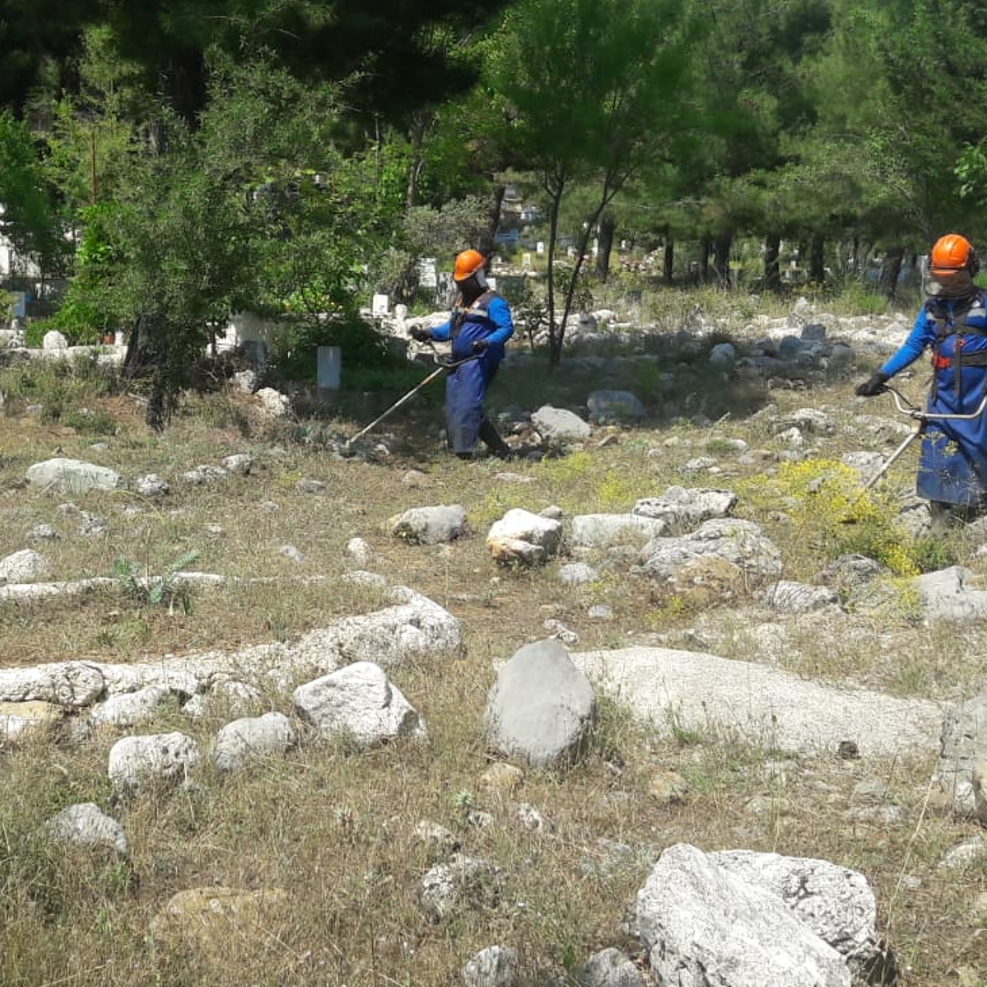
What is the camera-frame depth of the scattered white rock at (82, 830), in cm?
412.5
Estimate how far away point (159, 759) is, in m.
4.68
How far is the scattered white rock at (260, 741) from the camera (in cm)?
492.2
